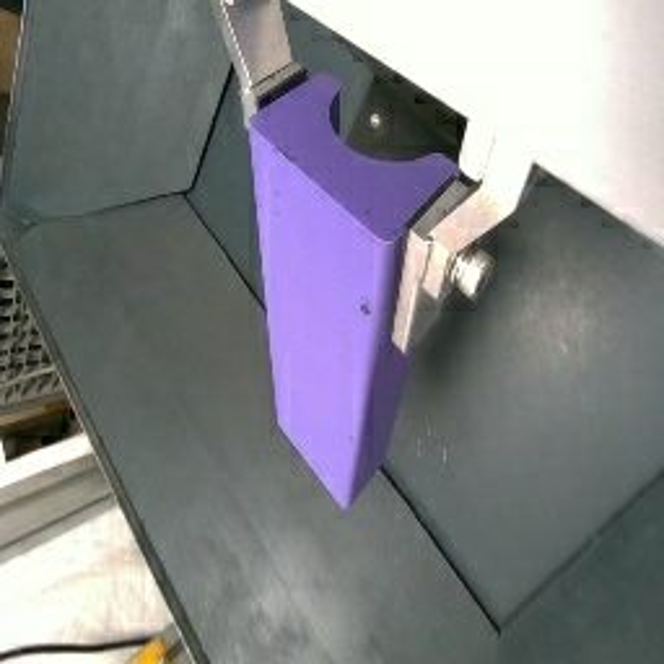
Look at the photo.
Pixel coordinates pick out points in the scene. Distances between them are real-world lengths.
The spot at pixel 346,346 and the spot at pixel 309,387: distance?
about 0.043 m
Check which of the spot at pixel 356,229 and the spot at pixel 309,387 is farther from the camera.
the spot at pixel 309,387
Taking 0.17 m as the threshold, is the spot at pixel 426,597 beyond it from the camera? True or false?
true
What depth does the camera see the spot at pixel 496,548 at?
about 0.351 m
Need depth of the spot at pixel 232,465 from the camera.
about 0.403 m
